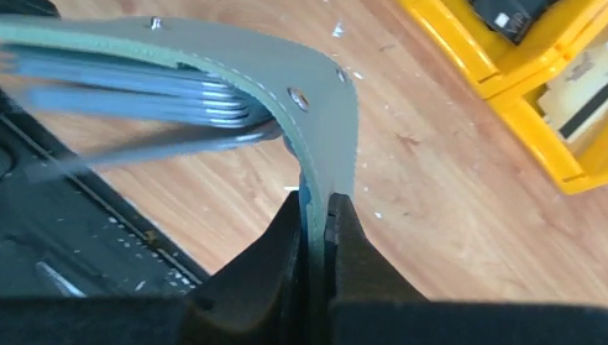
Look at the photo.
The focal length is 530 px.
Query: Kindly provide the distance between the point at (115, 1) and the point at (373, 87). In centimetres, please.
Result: Roughly 22.3 centimeters.
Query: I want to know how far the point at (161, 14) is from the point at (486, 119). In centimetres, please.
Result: Roughly 29.8 centimeters in a straight line.
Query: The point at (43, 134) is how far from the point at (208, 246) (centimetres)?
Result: approx 16.0 centimeters
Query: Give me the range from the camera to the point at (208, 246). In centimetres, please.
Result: It's roughly 46.5 centimeters from the lens.
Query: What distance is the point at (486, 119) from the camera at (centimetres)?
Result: Looks like 47.7 centimeters.
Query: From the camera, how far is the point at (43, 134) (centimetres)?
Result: Depth: 43.8 centimeters.
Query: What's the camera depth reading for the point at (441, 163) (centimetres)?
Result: About 47.9 centimeters.
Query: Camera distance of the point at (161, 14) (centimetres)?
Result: Close to 43.3 centimeters.
